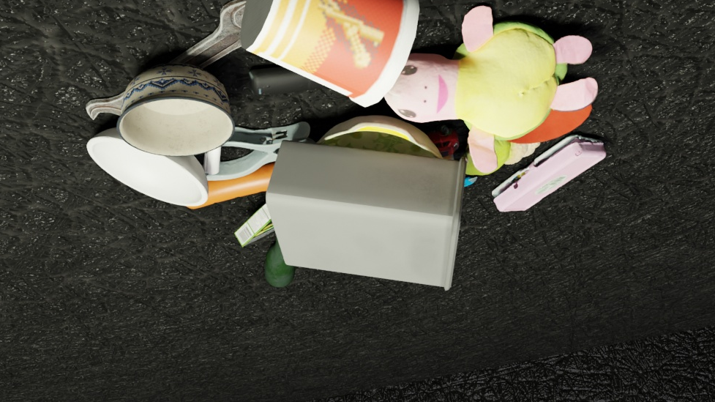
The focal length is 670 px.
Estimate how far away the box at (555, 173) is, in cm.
105.9
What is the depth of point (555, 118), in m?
0.86
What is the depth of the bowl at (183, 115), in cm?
70.0
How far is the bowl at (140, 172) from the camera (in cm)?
80.3
